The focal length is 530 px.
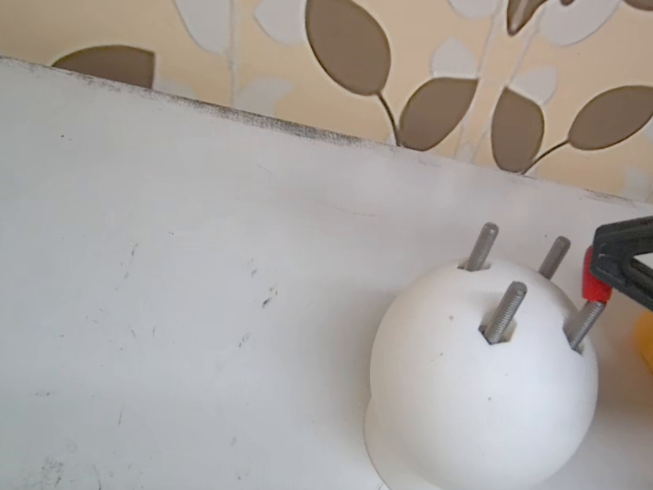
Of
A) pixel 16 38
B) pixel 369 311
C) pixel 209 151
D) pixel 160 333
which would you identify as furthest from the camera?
pixel 16 38

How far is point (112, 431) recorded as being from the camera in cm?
26.8

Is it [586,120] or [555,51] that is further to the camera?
[586,120]

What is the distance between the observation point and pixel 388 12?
0.56 m

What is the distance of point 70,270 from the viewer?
349 mm

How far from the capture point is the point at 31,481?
9.52 inches

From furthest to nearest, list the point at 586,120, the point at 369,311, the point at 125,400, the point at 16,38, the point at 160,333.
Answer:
the point at 586,120, the point at 16,38, the point at 369,311, the point at 160,333, the point at 125,400

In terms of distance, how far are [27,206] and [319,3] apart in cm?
32.7

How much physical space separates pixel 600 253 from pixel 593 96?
0.47m

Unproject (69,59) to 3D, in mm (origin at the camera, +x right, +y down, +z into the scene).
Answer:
(-248, -165, 570)

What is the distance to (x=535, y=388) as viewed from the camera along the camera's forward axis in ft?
0.70

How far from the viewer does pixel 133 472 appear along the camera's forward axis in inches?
10.00

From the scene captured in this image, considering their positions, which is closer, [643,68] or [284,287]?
[284,287]

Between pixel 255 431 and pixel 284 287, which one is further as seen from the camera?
pixel 284 287

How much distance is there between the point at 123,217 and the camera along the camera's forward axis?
400 mm

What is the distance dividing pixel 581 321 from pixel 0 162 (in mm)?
409

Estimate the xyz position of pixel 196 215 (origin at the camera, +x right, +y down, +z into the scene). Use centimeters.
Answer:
(-9.8, -1.8, 42.2)

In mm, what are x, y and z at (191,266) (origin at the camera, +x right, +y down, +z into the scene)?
(-92, 17, 377)

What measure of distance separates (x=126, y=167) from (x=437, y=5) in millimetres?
339

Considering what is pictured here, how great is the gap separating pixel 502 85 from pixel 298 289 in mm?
366

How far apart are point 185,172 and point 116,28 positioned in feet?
0.61

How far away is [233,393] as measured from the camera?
0.30 meters

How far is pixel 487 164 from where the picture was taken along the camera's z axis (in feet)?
2.13
